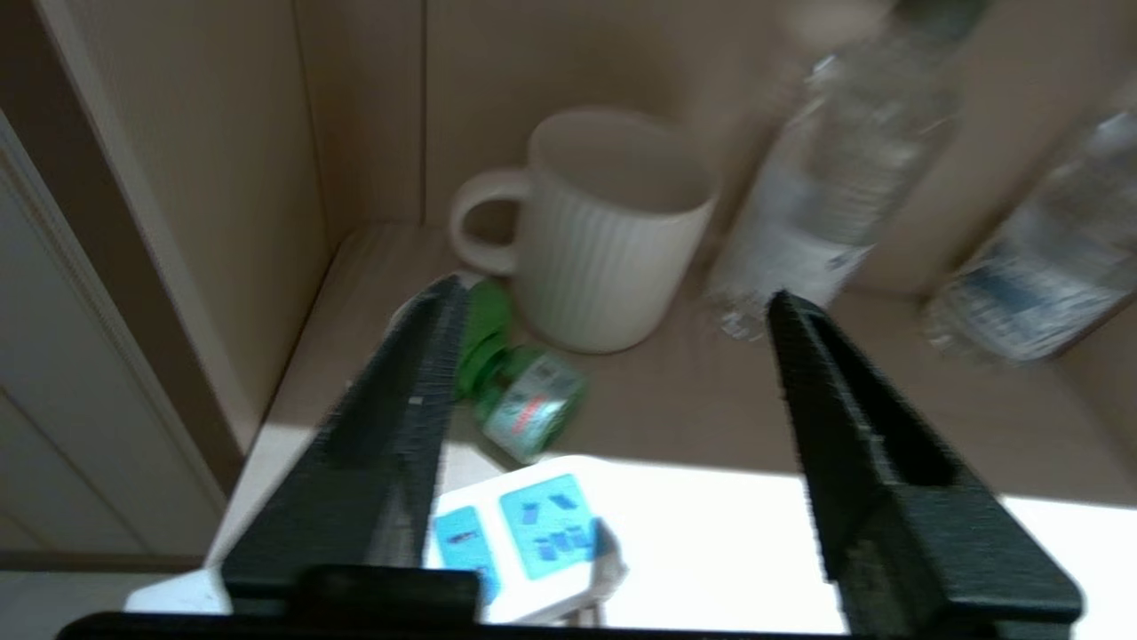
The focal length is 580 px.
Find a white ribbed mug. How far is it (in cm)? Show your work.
Location: (601, 296)
Endpoints: (517, 299), (677, 134)
Apparent size = √((677 - 517)² + (299 - 134)²) = 230 px
Real size ≈ 12.4 cm
Distance from the camera = focal length × real size / apparent size = 580 × 12.4 / 230 = 31.3 cm
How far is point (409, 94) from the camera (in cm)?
31.1
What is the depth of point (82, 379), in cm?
44.7
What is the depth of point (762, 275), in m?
0.318
